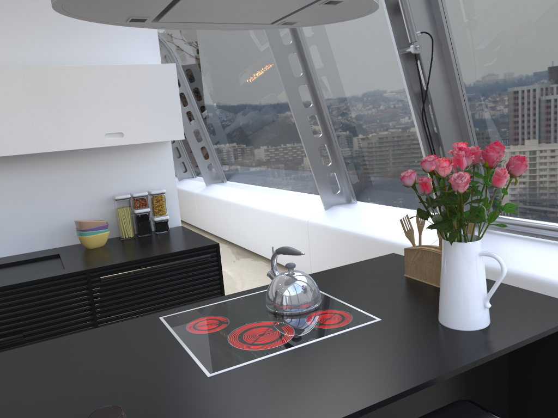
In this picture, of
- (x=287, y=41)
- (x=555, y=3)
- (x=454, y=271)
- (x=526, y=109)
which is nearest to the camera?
(x=454, y=271)

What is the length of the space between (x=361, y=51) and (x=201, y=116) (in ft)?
13.6

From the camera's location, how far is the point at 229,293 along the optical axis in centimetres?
470

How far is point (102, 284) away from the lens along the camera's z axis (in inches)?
109

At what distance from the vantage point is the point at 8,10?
3094 mm

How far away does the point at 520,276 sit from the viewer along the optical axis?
105 inches

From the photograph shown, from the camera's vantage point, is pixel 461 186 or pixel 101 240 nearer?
pixel 461 186

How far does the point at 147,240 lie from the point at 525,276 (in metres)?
2.36

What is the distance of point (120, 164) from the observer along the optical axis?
352cm

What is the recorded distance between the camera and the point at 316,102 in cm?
455

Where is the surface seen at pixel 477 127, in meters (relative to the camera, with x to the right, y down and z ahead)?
(1.29, -0.53, 3.15)

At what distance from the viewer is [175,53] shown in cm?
721

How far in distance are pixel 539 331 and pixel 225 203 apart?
5.31 meters

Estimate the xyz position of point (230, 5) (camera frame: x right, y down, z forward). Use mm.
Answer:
(-153, -645, 1531)

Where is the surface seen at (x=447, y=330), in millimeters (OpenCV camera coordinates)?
(543, 391, 1560)

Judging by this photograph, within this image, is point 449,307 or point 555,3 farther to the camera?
point 555,3

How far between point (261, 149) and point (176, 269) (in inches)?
134

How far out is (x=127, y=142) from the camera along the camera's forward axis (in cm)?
319

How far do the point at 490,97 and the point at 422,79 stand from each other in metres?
0.54

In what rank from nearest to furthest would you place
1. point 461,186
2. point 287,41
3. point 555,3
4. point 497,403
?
1. point 461,186
2. point 497,403
3. point 555,3
4. point 287,41

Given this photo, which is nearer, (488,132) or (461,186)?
(461,186)

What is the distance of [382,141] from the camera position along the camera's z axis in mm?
4029

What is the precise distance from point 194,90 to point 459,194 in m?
6.36
